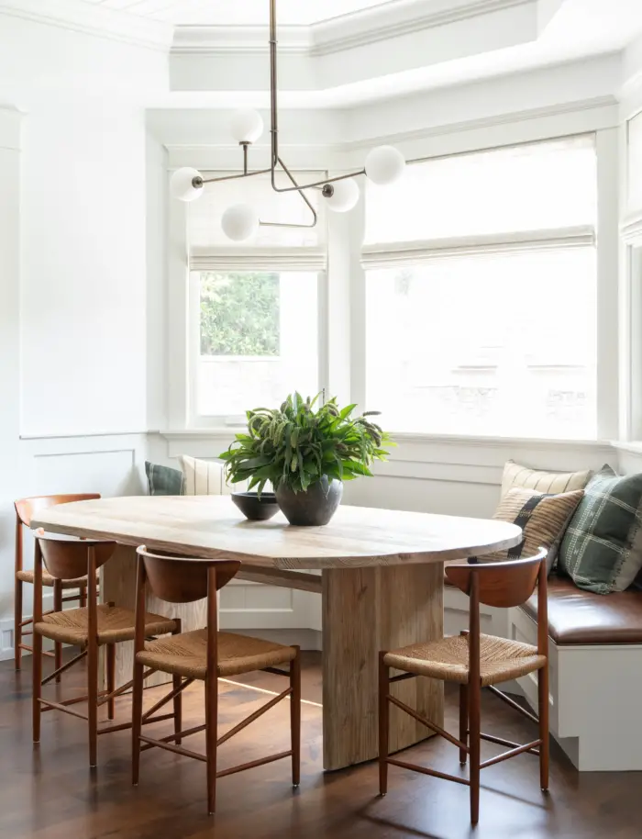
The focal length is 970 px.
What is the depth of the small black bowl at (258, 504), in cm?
374.2
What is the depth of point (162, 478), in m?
5.062
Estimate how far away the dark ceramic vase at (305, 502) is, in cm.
356.2
